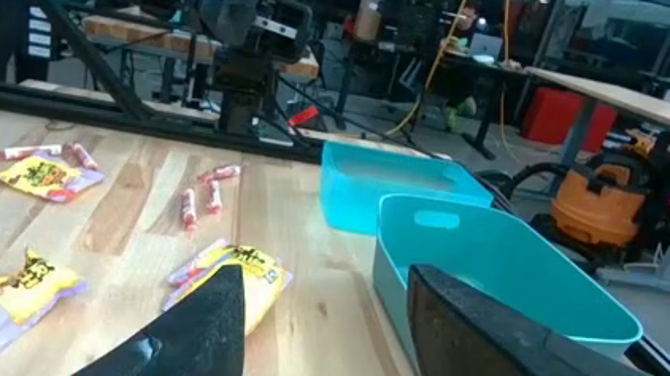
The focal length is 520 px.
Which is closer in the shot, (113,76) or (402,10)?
(113,76)

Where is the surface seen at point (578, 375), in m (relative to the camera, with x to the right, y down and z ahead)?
(0.030, 0.023, 0.065)

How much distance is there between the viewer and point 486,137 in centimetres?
459.2

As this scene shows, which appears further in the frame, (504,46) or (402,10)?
(504,46)

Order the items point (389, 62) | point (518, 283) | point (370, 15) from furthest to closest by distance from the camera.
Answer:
point (389, 62)
point (370, 15)
point (518, 283)

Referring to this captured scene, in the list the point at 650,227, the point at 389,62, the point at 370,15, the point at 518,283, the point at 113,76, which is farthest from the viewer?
the point at 389,62

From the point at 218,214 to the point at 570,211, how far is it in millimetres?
2786

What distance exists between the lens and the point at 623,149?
3104 mm

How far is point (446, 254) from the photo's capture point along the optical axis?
0.512 meters

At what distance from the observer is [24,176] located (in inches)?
19.54

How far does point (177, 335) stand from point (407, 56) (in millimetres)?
3947

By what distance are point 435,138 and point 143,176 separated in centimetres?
375.9

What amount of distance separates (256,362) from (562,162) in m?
3.482

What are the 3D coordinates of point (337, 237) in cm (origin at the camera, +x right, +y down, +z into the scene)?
(0.1, 5.3, 55.6)

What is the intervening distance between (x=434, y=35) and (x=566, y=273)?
11.622ft

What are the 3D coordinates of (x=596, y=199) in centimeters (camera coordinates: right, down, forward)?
(139.9, 6.3, 289.7)

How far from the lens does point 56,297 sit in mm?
337

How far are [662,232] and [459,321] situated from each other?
10.887 feet

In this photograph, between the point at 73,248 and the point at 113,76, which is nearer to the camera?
the point at 73,248

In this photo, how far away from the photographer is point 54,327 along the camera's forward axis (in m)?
0.324

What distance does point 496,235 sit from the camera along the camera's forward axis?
0.507 m

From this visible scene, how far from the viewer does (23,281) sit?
0.322 m

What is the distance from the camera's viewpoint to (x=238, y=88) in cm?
71.1
